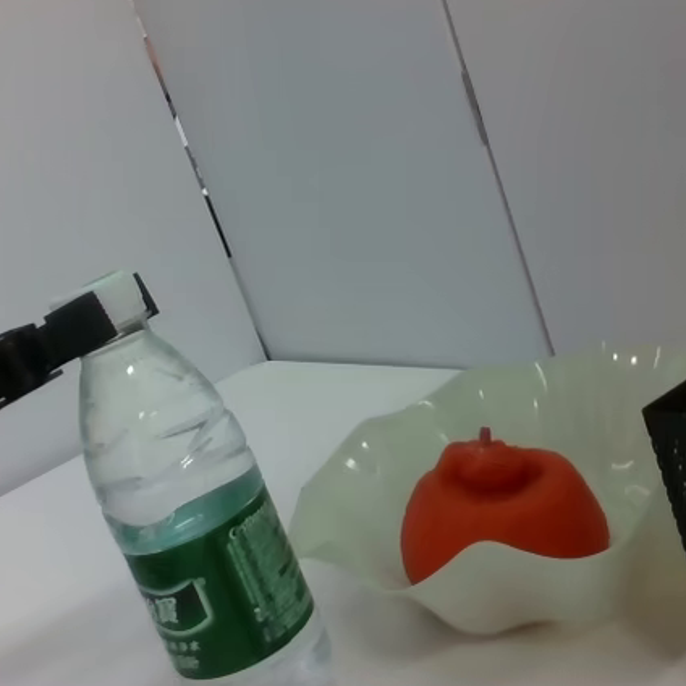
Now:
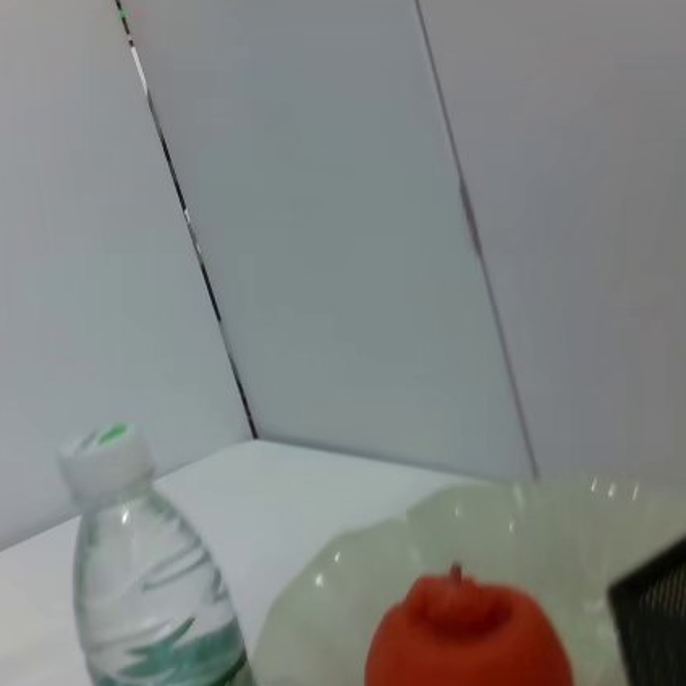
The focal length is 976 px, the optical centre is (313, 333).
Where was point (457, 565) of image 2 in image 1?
[485, 429]
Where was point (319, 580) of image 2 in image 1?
[350, 462]
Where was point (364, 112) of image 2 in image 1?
[361, 8]
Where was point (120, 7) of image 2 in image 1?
out of view
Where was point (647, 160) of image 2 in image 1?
[654, 23]
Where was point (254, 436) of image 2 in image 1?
[268, 357]
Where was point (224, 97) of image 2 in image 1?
[215, 11]
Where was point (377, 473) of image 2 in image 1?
[394, 379]
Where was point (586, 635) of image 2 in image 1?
[615, 495]
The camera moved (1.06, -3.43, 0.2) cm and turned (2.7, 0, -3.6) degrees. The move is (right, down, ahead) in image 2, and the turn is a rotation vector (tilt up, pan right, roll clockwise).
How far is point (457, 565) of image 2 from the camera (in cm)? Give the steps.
Match in image 1: (485, 429)
Lens distortion: small
With the camera's turn undone = (485, 429) rotated by (-2.7, 0, 3.6) degrees = (478, 486)
Disparity in y = 486 − 565 = -79 px
Pixels from centre = 486 − 333 = 153 px
Depth = (focal length × move down − pixels from centre × move ahead) ÷ disparity = (976 × (-3.43) − 153 × 0.2) ÷ (-79) = (-3347.68 − 30.6) ÷ (-79) = -3378.28 ÷ (-79) = 42.8 cm
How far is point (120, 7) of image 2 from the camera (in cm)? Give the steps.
Match in image 1: out of view, so can't triangulate
Estimated depth ≈ 92.1 cm
